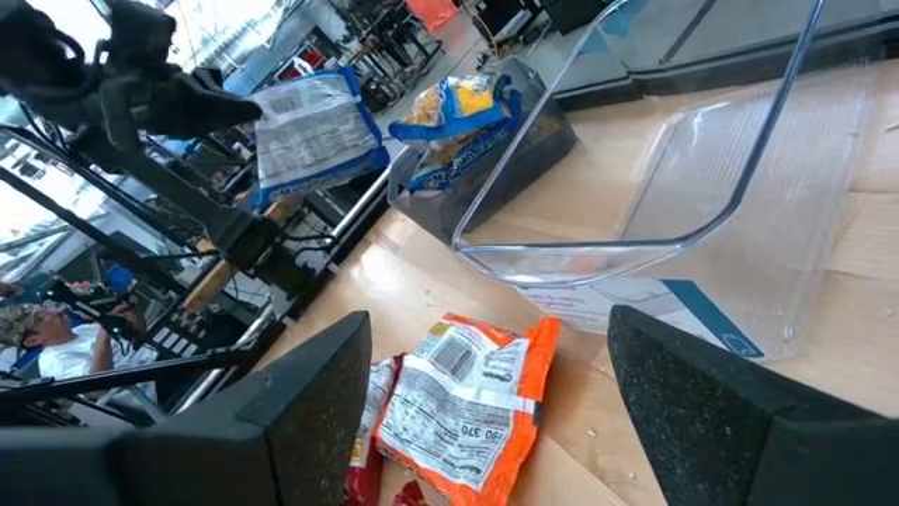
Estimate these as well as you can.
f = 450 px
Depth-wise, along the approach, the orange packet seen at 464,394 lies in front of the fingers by 14.5 centimetres.
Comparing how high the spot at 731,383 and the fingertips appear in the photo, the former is lower.
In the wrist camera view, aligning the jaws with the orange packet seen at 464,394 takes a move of 0.1 centimetres to the left and 13.2 centimetres down.
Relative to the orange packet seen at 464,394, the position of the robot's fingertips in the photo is higher.
